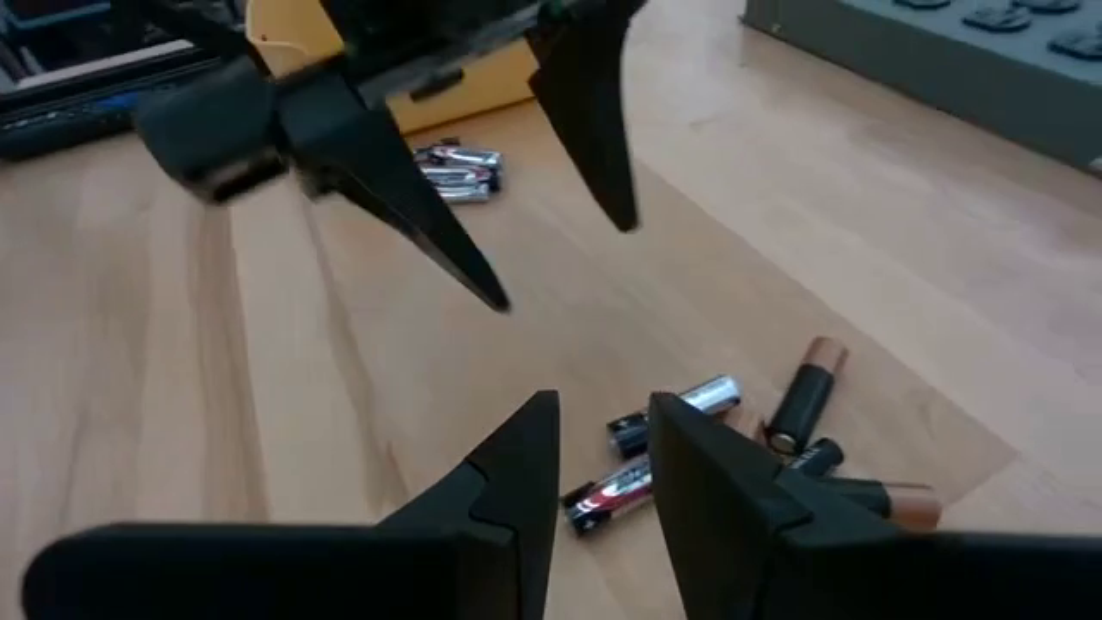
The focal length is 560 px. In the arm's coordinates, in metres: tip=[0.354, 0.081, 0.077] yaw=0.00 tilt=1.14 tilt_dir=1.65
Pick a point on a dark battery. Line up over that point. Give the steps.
Dark battery: pixel (789, 429)
Where the gripper would land: (640, 571)
Error right in the image ≈ 0.054 m
Error up in the image ≈ 0.040 m
Image right, in the arm's axes = (cos(yaw), sin(yaw)) = (cos(0.00), sin(0.00)) = (1.000, 0.000)
Image up, in the arm's axes = (-sin(yaw), cos(yaw)) = (0.000, 1.000)
Move = error right · image right + error up · image up = 0.054 · (1.000, 0.000) + 0.040 · (0.000, 1.000) = (0.054, 0.040) m
Goal = tip + move = (0.354, 0.081) + (0.054, 0.040) = (0.408, 0.121) m
Distance to move = √(0.054² + 0.040²) = 0.067 m
Lined up already (within 0.02 m)? 0.067 ≥ 0.02, so no
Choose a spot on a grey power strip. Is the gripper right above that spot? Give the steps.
Grey power strip: pixel (1001, 68)
Where the gripper would land: (640, 571)
Error right in the image ≈ 0.219 m
Error up in the image ≈ 0.240 m
Image right, in the arm's axes = (cos(yaw), sin(yaw)) = (cos(0.00), sin(0.00)) = (1.000, 0.000)
Image up, in the arm's axes = (-sin(yaw), cos(yaw)) = (0.000, 1.000)
Move = error right · image right + error up · image up = 0.219 · (1.000, 0.000) + 0.240 · (0.000, 1.000) = (0.219, 0.240) m
Goal = tip + move = (0.354, 0.081) + (0.219, 0.240) = (0.573, 0.321) m
Distance to move = √(0.219² + 0.240²) = 0.325 m
Lined up (within 0.02 m)? 0.325 ≥ 0.02, so no
